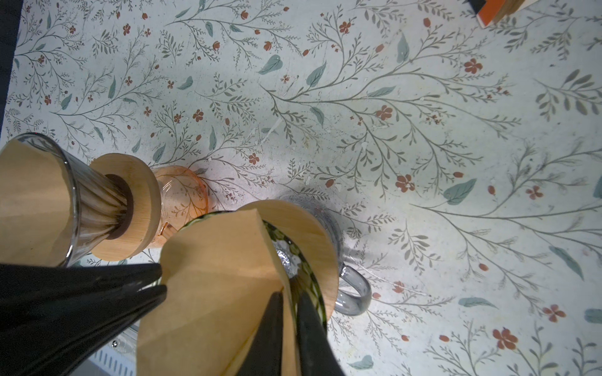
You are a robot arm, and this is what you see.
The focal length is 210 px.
Q: Is the round wooden collar at 312,227 less than 2 centimeters from where the fingers end? Reply YES or NO.
A: NO
